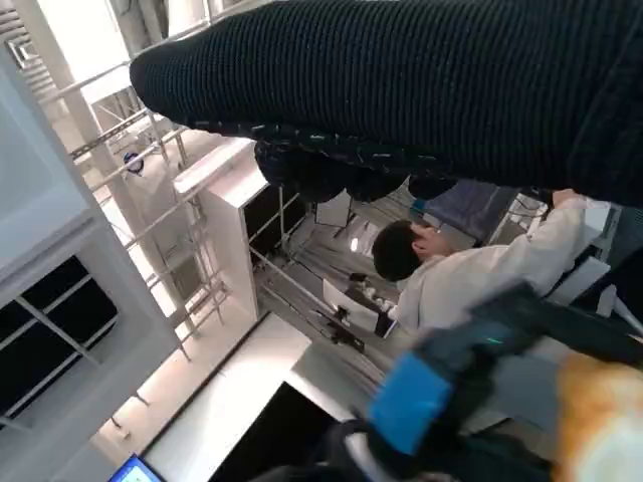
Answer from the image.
**Can you tell how far the glove at 422,90 is from the camera?**
7.4 centimetres

**What's the z-distance of the spot at pixel 450,105 from the camera?**
7.3 centimetres

**What is the distance between the camera and the spot at pixel 554,15?**
6.4 centimetres

**Say the depth of the spot at pixel 313,38.**
7.9 centimetres

**If you stretched a string from the spot at pixel 456,119 straight to the glove at 422,90, how long would it be?**
0.8 centimetres

**What's the depth of the spot at pixel 506,107 in this frame?**
7.0 centimetres

**What depth would a depth sensor at the camera report for the spot at pixel 428,31?**
7.1 centimetres

**Could you estimate how far the spot at pixel 322,68 is from the camera?**
7.9 centimetres

